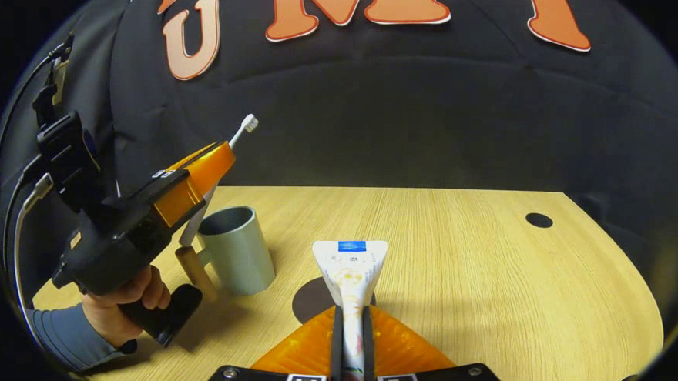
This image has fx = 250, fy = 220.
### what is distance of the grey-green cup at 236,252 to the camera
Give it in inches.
9.2

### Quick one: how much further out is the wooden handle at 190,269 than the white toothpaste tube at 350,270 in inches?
2.5

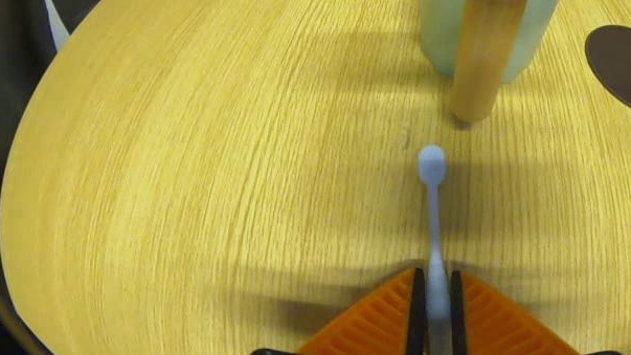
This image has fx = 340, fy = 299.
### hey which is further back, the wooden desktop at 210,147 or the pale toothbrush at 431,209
wooden desktop

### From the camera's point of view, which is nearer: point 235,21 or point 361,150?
point 361,150

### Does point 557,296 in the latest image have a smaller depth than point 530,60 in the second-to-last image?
yes

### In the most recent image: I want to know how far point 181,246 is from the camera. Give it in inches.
7.4

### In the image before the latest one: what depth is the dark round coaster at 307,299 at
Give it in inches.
9.7

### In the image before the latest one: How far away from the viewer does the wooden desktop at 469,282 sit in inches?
9.1

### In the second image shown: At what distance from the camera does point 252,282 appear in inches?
6.6

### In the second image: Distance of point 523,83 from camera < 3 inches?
no

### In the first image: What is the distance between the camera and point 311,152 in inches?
20.9

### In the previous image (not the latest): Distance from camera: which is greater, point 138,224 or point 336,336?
point 138,224

